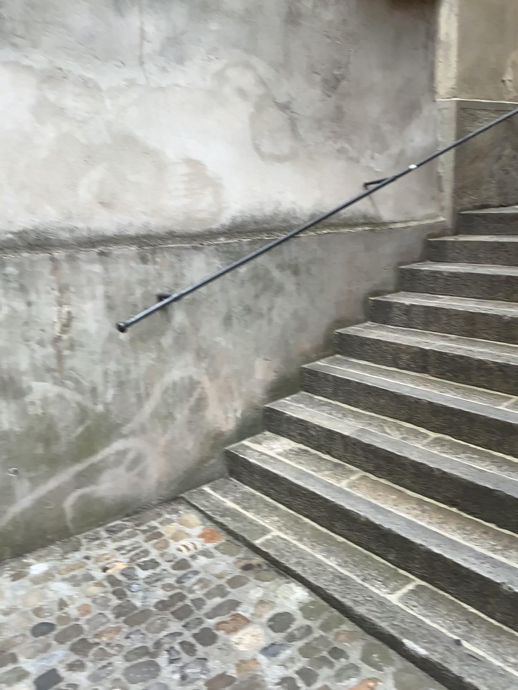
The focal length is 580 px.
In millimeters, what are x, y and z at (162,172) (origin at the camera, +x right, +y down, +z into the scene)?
(-481, -826, 2883)

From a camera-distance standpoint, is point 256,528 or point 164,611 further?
point 256,528

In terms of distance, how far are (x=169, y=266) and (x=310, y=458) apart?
1189mm

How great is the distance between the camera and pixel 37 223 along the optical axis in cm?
250

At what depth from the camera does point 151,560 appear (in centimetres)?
242

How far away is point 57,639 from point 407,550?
131cm

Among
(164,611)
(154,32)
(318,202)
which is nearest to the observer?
(164,611)

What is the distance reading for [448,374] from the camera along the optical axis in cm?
295

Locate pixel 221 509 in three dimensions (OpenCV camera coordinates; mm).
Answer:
(-177, 829, 2773)

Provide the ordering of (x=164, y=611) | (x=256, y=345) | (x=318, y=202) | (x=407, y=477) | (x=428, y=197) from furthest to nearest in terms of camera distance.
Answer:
(x=428, y=197) → (x=318, y=202) → (x=256, y=345) → (x=407, y=477) → (x=164, y=611)

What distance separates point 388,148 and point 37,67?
2305 mm

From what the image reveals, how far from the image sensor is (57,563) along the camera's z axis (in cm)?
240

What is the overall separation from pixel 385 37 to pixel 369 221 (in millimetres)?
1222

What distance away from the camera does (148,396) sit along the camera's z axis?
287 centimetres

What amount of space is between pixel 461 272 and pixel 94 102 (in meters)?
2.32

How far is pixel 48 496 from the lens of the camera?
102 inches

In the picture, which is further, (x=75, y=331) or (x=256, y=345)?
(x=256, y=345)

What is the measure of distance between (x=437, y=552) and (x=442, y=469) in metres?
0.41

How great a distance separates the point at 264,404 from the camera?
3285 mm

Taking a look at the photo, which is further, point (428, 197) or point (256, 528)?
point (428, 197)

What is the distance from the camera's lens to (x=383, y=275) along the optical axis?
3857mm

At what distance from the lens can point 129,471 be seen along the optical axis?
283cm

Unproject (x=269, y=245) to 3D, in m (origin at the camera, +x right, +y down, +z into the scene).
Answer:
(0.07, -0.52, 3.28)
